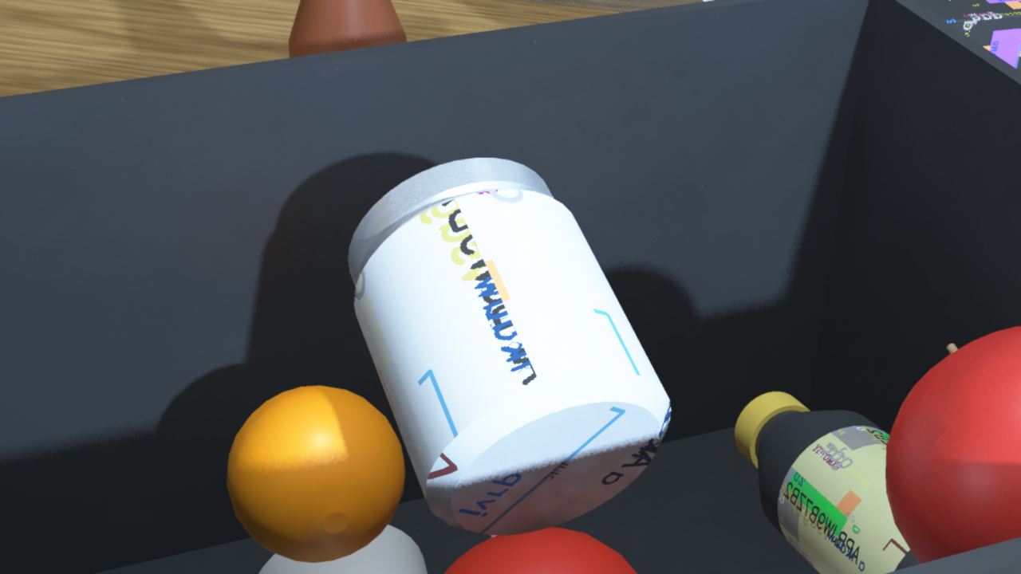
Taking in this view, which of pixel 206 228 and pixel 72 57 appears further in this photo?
pixel 72 57

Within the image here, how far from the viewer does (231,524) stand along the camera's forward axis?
0.608 m

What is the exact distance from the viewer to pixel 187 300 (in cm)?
54.2

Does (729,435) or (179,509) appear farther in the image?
(729,435)

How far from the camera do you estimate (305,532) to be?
47.7 cm

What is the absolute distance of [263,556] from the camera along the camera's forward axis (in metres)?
0.606

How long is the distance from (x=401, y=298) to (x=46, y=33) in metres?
0.731

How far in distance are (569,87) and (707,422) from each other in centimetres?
20.1

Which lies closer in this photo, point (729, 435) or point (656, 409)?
point (656, 409)

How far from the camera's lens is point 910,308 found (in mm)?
588

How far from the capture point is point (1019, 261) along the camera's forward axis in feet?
1.685

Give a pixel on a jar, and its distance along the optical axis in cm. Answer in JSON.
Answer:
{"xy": [502, 349], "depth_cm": 41.2}

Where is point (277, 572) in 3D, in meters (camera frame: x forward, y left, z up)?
(0.517, 0.085, -0.104)

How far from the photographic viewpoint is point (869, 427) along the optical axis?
0.502 metres

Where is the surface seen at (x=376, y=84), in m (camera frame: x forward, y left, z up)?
(0.520, 0.049, 0.074)

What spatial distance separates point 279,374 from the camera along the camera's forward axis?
22.62 inches

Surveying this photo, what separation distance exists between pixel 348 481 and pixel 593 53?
0.190 metres

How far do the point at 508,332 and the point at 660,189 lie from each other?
19.3 centimetres
